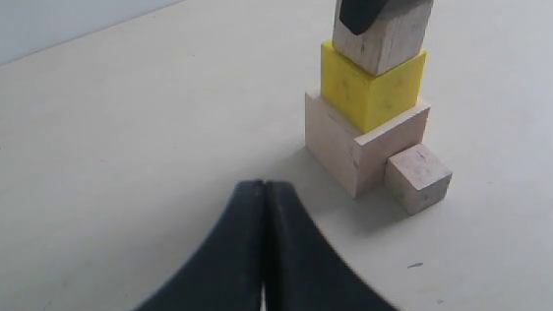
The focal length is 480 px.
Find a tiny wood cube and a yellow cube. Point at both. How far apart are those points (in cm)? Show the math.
Tiny wood cube: at (417, 178), depth ≈ 42.0 cm
Yellow cube: at (369, 99), depth ≈ 37.6 cm
Offset across the image ≈ 8.6 cm
Depth offset = 42.0 − 37.6 = 4.4 cm
Total distance = √(offset across the image² + depth offset²) = √(8.6² + 4.4²) = 9.7 cm
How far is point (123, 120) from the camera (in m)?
0.55
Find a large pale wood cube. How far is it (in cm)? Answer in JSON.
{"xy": [354, 155], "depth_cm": 41.2}
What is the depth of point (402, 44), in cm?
35.9
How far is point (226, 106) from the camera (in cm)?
55.0
